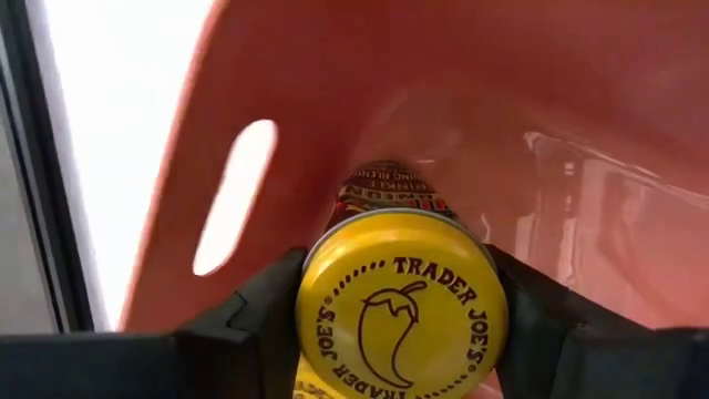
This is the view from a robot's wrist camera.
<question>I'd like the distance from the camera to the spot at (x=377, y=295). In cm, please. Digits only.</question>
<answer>7.7</answer>
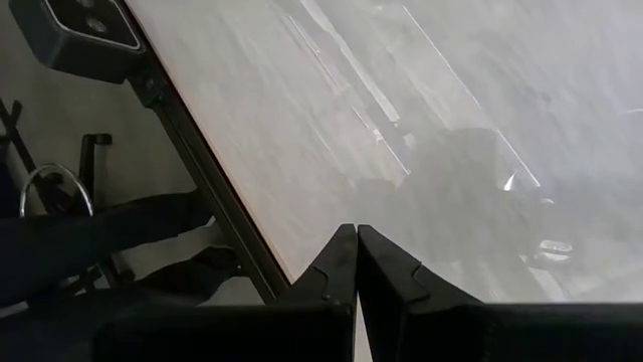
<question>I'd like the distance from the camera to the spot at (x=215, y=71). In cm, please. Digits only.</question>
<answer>18.8</answer>
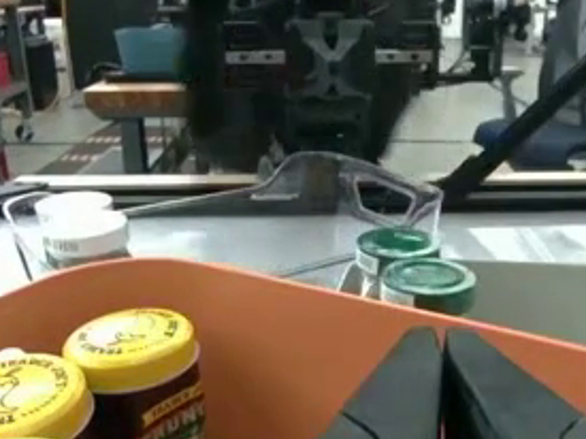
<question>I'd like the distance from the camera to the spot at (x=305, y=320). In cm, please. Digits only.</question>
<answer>29.3</answer>
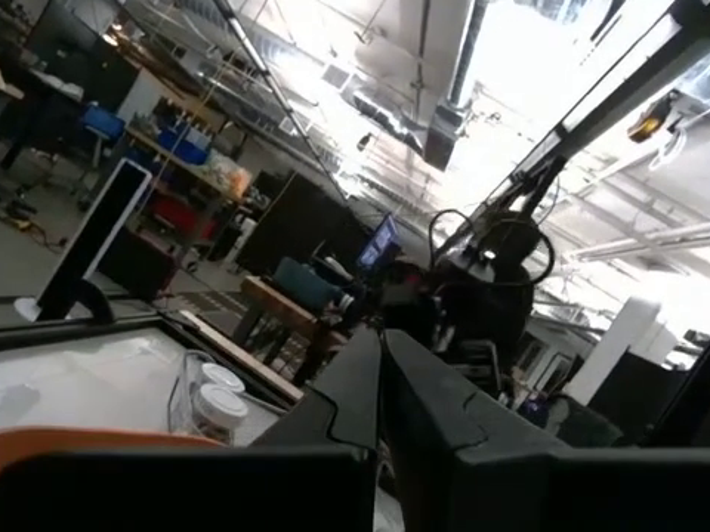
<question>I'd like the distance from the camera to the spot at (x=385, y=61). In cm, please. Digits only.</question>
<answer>429.0</answer>
